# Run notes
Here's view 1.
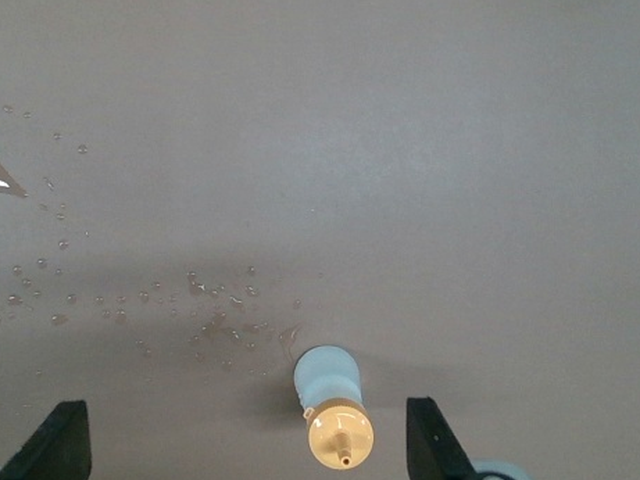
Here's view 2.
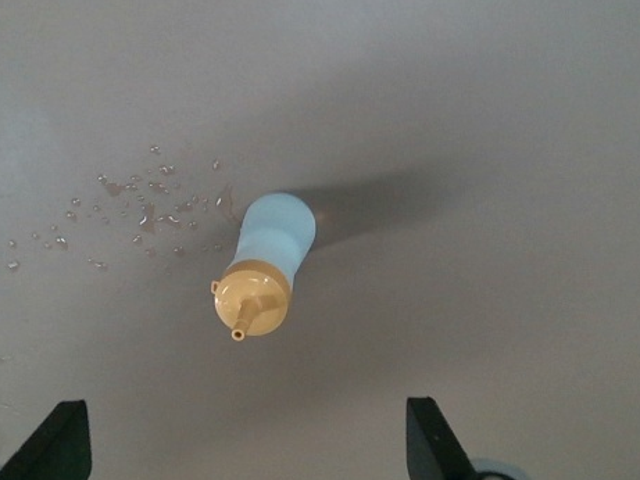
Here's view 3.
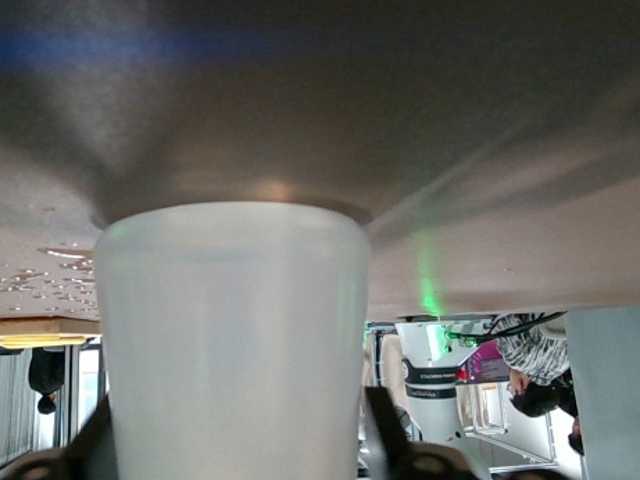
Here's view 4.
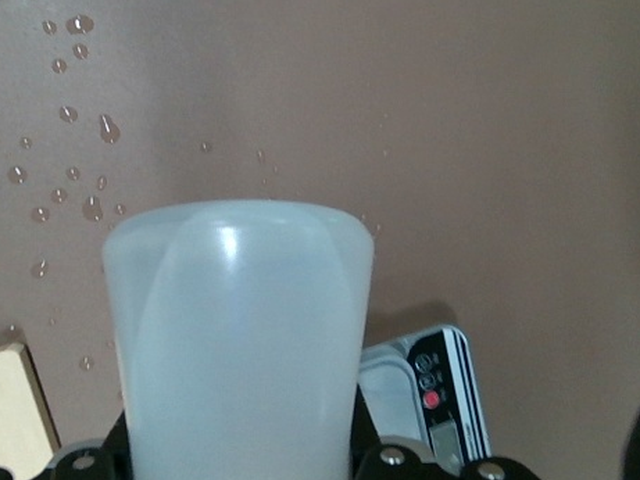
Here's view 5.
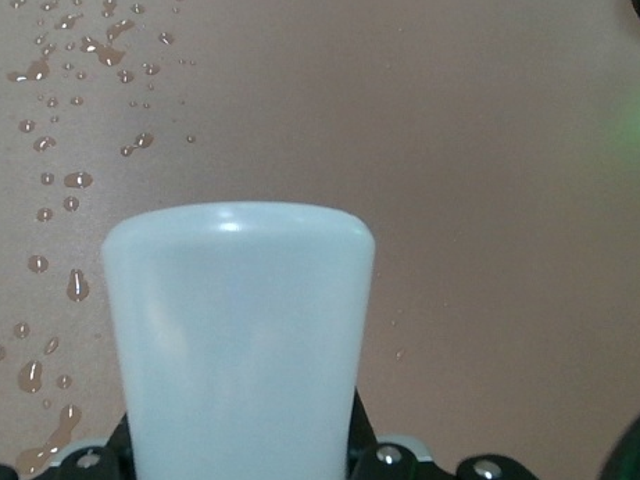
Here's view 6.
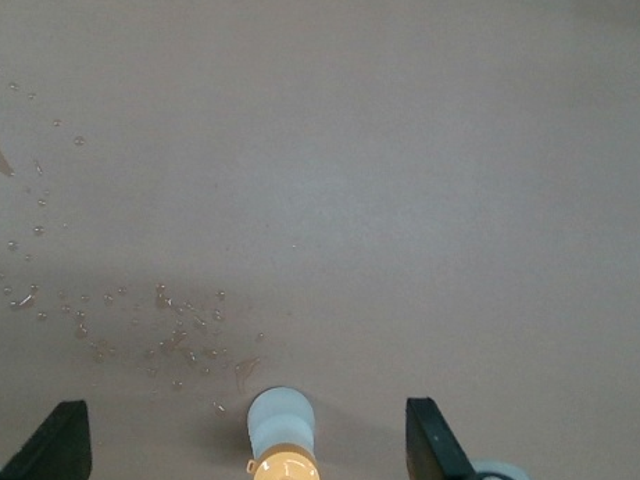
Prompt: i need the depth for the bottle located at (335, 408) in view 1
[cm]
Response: 44.5 centimeters.

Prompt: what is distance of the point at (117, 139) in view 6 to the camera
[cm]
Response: 56.5 centimeters.

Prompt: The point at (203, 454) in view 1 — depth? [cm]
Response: 60.1 centimeters.

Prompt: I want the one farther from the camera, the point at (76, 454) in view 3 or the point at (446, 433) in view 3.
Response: The point at (446, 433) in view 3.

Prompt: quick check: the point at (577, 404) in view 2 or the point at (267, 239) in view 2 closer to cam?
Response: The point at (267, 239) in view 2.

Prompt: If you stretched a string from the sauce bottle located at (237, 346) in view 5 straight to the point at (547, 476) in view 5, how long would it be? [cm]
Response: 28.6 centimeters.

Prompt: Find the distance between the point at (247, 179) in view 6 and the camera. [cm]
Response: 58.0 centimeters.

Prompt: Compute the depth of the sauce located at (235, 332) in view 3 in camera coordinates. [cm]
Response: 10.9 centimeters.

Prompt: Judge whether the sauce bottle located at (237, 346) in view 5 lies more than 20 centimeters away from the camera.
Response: Nope.

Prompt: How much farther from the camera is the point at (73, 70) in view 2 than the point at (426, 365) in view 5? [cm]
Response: 14.6 centimeters.

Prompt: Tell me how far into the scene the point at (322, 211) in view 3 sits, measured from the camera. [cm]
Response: 12.2 centimeters.

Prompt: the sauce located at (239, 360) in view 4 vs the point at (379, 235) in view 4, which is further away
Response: The point at (379, 235) in view 4.

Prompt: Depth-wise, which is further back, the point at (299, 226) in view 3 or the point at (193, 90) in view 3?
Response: The point at (299, 226) in view 3.

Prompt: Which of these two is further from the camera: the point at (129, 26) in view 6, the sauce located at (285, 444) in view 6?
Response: The point at (129, 26) in view 6.

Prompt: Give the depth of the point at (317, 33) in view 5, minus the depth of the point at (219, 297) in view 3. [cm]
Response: 30.0 centimeters.

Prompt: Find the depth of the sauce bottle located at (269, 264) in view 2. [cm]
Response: 38.9 centimeters.

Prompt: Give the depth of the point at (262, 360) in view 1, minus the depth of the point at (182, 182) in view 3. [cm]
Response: 50.1 centimeters.

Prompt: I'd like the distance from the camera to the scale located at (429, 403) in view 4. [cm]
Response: 40.8 centimeters.

